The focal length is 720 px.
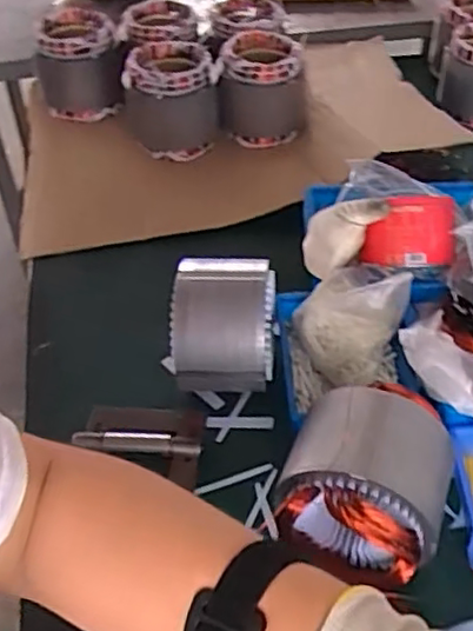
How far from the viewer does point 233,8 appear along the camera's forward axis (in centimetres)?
136.4

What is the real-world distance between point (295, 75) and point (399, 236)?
0.464 m

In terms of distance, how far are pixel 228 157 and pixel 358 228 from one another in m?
0.475

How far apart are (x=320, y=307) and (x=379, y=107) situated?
2.146 feet

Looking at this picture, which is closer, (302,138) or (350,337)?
(350,337)

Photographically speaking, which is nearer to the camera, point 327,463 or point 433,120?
point 327,463

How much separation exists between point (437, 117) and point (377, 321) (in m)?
0.637

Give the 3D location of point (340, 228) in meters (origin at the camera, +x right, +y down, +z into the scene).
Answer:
(0.136, -0.113, 0.921)

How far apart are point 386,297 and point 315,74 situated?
2.444 feet

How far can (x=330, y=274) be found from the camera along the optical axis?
88.7 centimetres

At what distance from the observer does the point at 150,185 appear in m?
1.348

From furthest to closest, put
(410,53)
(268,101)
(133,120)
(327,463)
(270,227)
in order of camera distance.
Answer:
(410,53) → (133,120) → (268,101) → (270,227) → (327,463)

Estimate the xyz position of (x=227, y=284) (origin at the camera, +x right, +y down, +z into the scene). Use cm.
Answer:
(-0.9, -3.7, 83.5)

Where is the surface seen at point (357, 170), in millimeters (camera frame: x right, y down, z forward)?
(180, -217, 1050)

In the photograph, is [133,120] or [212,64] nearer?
[212,64]

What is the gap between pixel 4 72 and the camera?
1.466m

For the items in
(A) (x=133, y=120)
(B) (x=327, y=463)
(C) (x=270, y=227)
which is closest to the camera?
(B) (x=327, y=463)

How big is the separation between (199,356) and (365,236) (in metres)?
0.265

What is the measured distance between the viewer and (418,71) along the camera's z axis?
4.953 ft

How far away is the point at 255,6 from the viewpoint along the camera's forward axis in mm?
1365

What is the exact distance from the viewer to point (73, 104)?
4.768 ft

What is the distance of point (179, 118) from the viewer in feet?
4.532

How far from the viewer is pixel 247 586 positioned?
30.7 cm
